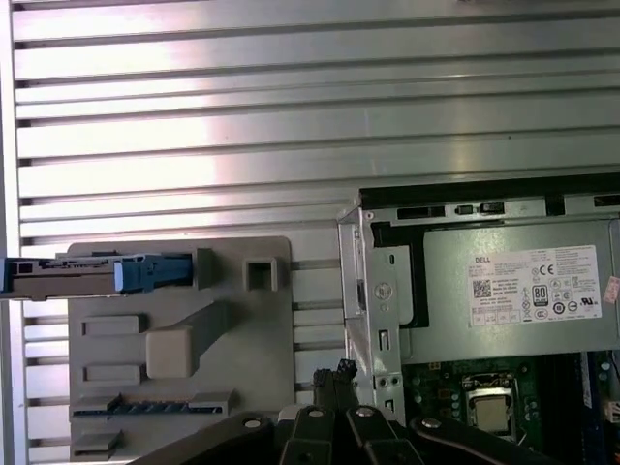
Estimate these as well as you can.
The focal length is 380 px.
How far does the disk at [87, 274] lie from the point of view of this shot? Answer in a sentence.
Seen from the camera, the disk at [87, 274] lies at a depth of 22.4 cm.

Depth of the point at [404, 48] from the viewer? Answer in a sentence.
From where the picture was taken, the point at [404, 48] is about 38.5 cm away.

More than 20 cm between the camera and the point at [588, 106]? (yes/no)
Yes.

